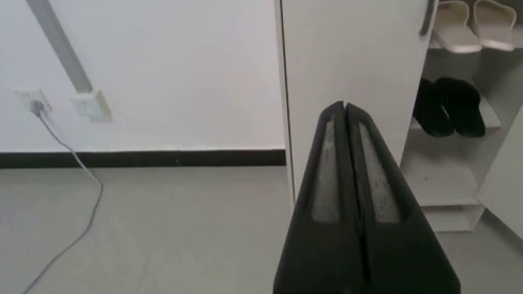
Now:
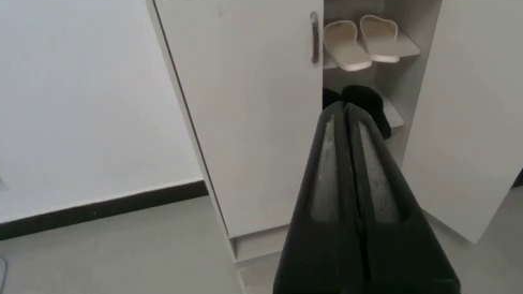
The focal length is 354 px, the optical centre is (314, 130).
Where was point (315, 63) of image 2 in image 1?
[422, 36]
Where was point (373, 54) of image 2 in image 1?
[485, 38]
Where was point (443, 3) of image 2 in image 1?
out of view
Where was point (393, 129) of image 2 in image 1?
[488, 129]
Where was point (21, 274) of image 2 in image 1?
[112, 200]
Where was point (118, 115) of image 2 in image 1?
[215, 70]
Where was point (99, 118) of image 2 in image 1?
[198, 71]
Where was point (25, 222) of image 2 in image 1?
[121, 156]
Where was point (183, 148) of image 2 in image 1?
[266, 114]
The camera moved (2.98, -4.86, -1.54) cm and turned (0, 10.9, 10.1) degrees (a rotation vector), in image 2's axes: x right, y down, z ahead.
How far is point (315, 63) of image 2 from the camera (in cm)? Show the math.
Match in image 1: (422, 36)
Lens distortion: small
Without the rotation = (422, 36) rotated by (0, -10.9, -10.1) degrees = (335, 28)
Shift in y = 28 - 63 = -35 px
Pixels from centre = 28 - 130 = -102 px
Depth = (focal length · move down - pixels from centre · move ahead) / shift = (354 · (-4.86) - (-102) · (-1.54)) / (-35) = (-1720.44 - 157.08) / (-35) = -1877.52 / (-35) = 53.6 cm
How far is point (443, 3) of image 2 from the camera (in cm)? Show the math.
Match in image 1: out of view, so can't triangulate
Estimated depth ≈ 55.1 cm
